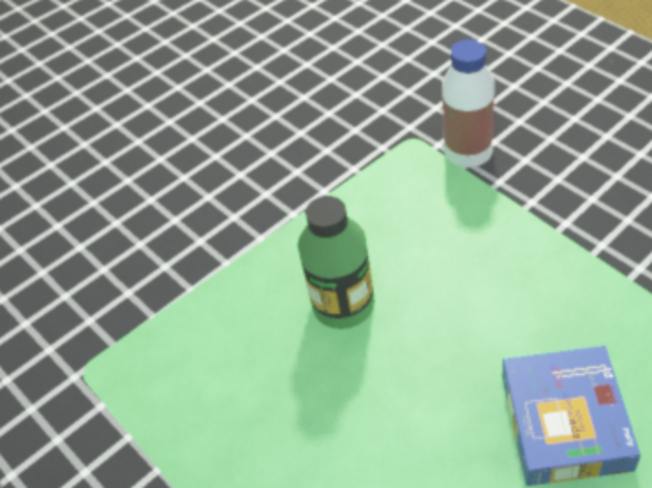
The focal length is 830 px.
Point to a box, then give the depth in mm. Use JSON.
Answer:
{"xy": [568, 416], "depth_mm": 569}

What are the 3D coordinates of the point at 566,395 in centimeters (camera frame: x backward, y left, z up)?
(-58.0, -17.2, -10.8)

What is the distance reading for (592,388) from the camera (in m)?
0.581

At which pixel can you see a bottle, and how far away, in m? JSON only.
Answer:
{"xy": [467, 106], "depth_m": 0.719}

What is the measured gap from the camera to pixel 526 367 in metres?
0.599

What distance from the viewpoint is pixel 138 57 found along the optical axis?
3.104 ft

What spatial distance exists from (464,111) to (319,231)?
0.205m

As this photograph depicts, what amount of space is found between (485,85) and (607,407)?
29.6cm

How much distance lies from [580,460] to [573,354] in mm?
84

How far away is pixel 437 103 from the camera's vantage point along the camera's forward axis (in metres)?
0.838

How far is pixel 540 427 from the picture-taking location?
567mm

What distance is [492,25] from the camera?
910 millimetres

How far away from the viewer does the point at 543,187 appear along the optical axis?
74.6cm

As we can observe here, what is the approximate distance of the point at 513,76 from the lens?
85.1 cm

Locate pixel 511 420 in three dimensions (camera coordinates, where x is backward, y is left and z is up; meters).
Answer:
(-0.598, -0.136, -0.129)

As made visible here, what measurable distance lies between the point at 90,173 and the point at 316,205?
12.35 inches
